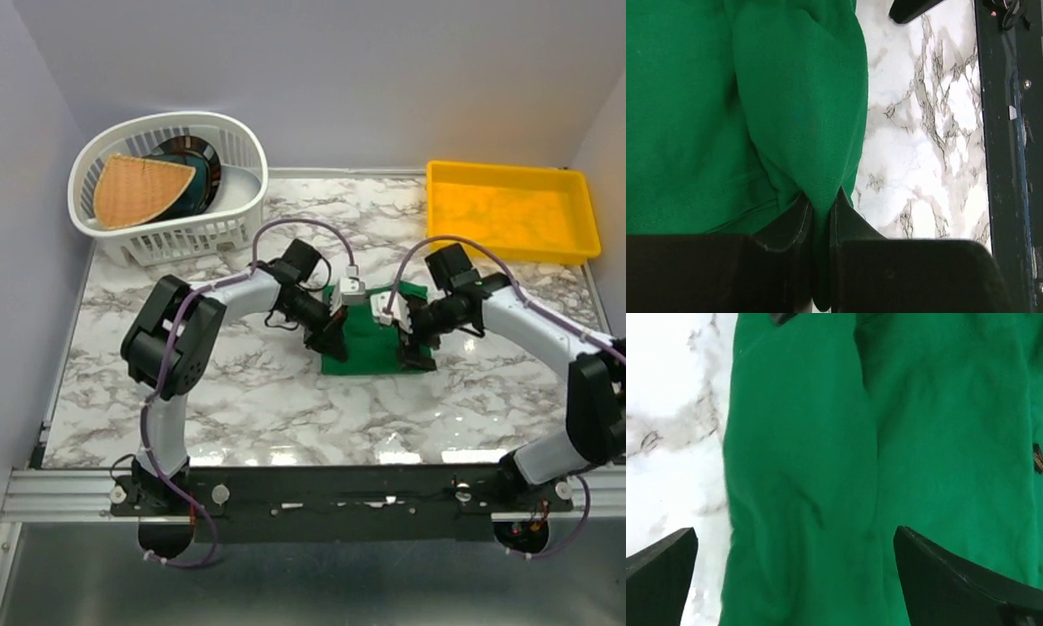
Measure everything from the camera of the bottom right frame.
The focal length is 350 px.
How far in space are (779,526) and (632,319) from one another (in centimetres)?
14.0

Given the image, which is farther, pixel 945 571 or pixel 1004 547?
pixel 1004 547

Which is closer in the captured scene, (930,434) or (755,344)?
(755,344)

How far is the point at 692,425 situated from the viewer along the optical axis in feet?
0.643

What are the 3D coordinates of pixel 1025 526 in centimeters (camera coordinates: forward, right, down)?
(21.7, 11.5, 3.5)

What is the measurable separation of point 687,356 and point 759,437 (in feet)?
0.251

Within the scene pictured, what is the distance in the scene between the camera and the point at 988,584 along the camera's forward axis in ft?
0.282

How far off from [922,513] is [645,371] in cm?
17.8

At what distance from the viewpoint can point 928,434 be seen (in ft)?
0.684

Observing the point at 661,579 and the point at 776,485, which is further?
the point at 776,485

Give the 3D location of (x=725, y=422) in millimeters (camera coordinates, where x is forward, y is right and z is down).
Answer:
(199, -62, -27)

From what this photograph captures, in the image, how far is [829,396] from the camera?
15.6 cm

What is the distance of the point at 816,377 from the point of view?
0.502 feet

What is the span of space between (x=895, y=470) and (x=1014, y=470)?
0.071 metres

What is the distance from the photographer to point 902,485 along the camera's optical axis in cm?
20.9

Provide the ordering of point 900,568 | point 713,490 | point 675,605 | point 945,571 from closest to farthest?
point 945,571 → point 675,605 → point 900,568 → point 713,490

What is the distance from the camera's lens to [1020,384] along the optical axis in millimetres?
209

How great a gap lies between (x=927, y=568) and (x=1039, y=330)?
177 mm

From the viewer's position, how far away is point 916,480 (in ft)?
0.688

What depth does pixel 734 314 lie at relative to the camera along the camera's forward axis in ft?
0.640

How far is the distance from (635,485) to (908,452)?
15.9 cm

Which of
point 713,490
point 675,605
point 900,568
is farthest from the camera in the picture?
point 713,490

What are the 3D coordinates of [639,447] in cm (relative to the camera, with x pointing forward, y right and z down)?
(19.2, -11.1, -1.3)
